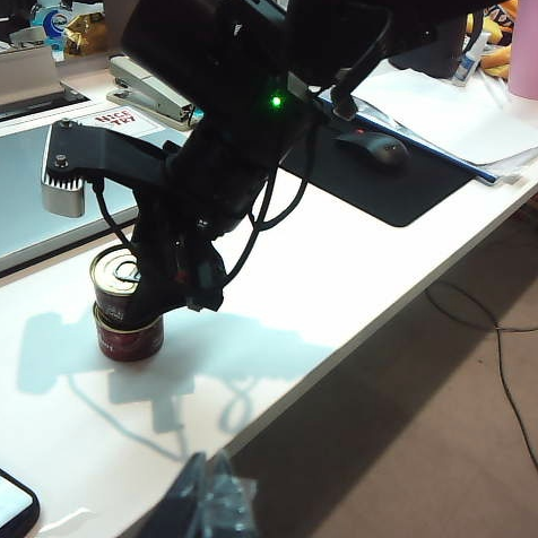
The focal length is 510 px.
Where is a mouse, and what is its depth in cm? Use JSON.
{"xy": [381, 148], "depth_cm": 68.2}
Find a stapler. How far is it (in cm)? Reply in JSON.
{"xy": [142, 90], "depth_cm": 75.5}
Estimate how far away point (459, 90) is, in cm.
92.2
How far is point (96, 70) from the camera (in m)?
0.880
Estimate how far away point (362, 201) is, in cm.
62.5
